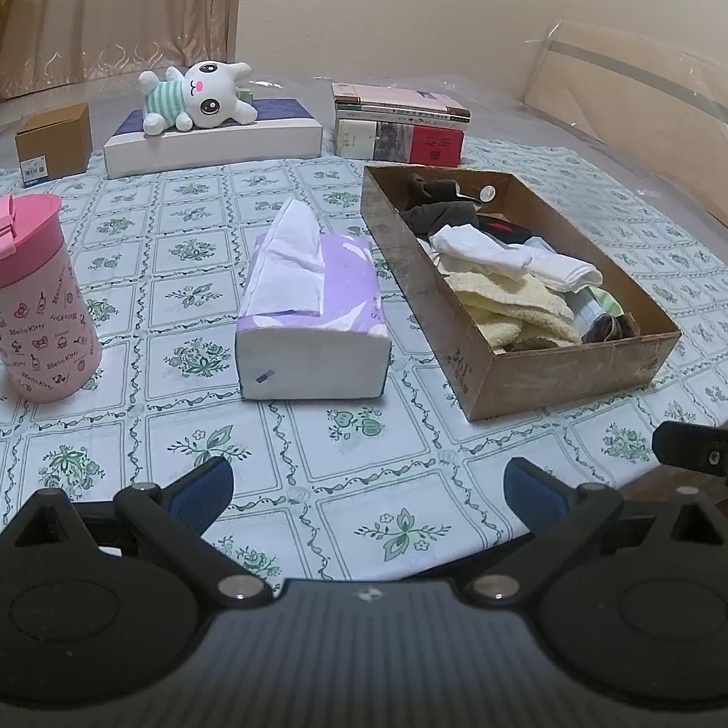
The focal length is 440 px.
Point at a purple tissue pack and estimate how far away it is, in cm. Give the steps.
Pixel: (337, 353)
Edge pixels: (239, 317), (384, 316)
Size in pixels = √((384 - 239)² + (317 - 316)²) = 145 px
Real size ≈ 9.1 cm
Distance = focal length × real size / size in pixels = 440 × 9.1 / 145 = 27.6 cm
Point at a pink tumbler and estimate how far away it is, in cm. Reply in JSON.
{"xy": [11, 255], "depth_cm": 19.5}
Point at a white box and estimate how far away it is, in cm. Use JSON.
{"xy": [285, 131], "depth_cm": 62.0}
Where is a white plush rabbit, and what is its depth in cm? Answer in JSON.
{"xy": [200, 97], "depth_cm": 54.7}
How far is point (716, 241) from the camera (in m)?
0.80
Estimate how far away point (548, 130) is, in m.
1.24
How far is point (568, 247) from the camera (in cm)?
46.0
